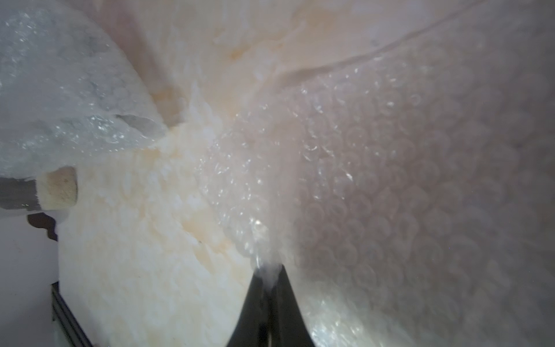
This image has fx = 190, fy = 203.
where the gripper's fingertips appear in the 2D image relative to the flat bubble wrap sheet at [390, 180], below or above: below
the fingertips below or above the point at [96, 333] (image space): above
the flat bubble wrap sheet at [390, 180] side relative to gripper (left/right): right
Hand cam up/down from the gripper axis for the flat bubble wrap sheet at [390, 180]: up
